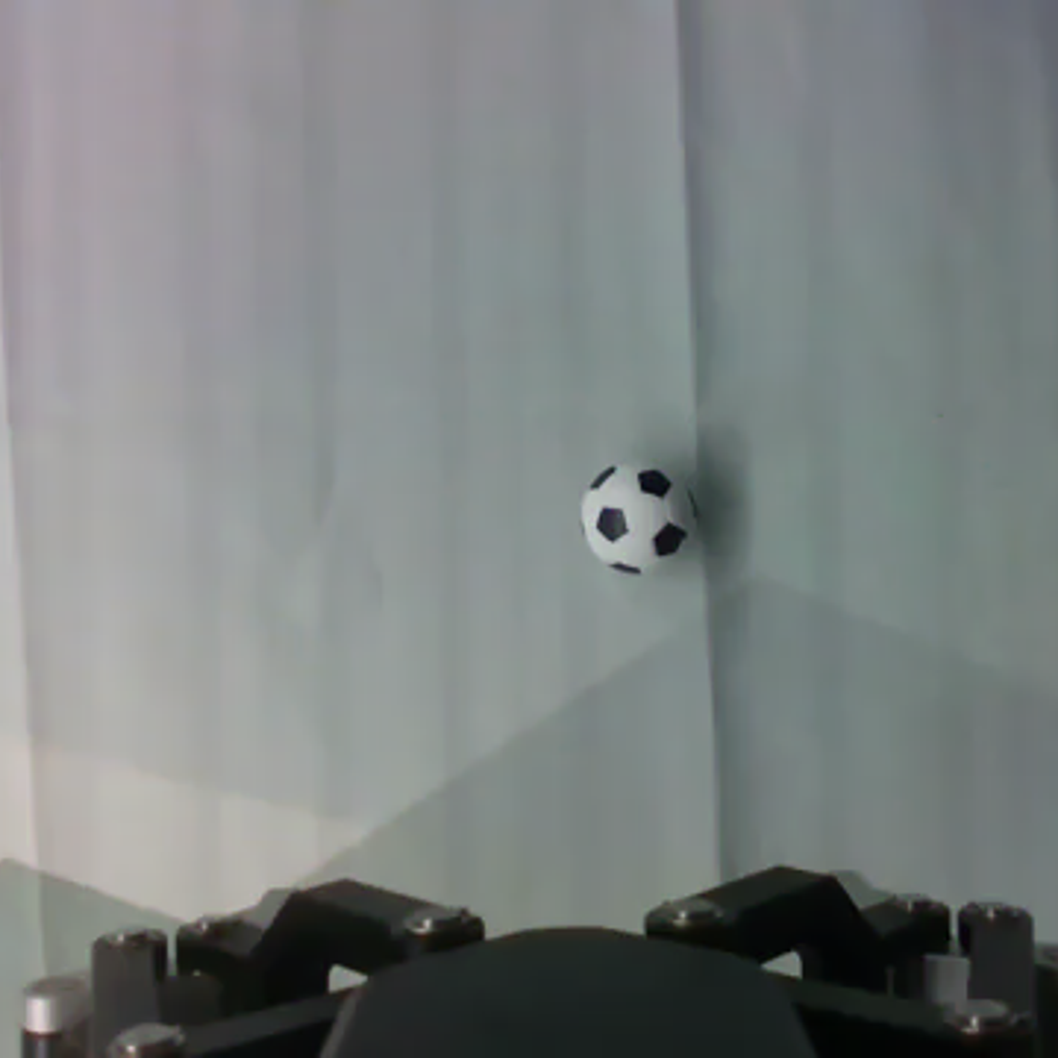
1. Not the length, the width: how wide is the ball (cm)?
3.4 cm
